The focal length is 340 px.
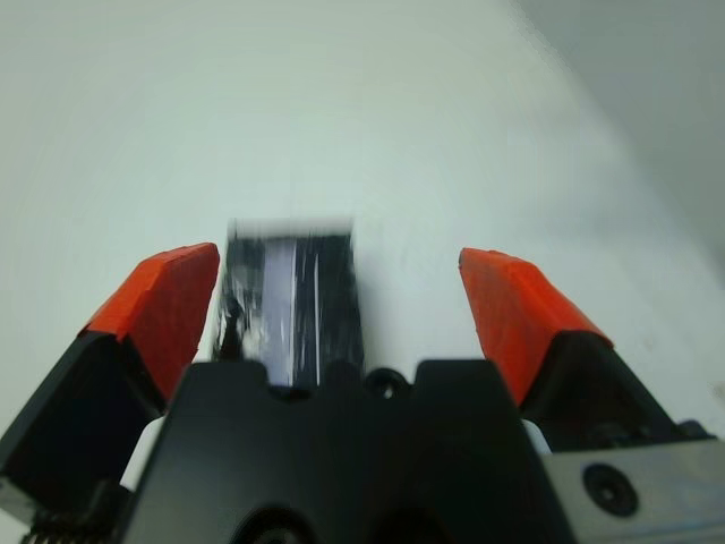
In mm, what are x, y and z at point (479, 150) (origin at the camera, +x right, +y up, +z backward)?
(106, 103, -260)

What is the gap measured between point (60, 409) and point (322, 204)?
0.17 meters

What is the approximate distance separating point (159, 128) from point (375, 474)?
0.28 metres

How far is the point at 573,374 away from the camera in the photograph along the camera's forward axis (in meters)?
0.07

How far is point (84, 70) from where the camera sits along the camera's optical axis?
0.948ft

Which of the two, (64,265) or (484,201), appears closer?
(64,265)

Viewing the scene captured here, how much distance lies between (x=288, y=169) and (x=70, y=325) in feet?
0.50

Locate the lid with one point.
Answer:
(297, 304)

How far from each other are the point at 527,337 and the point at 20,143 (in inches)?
12.69

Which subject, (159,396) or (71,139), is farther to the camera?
(71,139)

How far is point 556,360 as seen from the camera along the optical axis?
76 mm

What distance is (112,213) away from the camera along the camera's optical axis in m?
0.20

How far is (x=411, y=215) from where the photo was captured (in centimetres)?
21.2

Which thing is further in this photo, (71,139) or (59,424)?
(71,139)

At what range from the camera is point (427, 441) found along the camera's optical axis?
1.86 inches

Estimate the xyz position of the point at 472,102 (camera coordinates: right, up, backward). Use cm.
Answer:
(11.5, 15.9, -29.6)

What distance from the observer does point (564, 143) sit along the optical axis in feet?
0.90

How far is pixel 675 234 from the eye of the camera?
219 millimetres
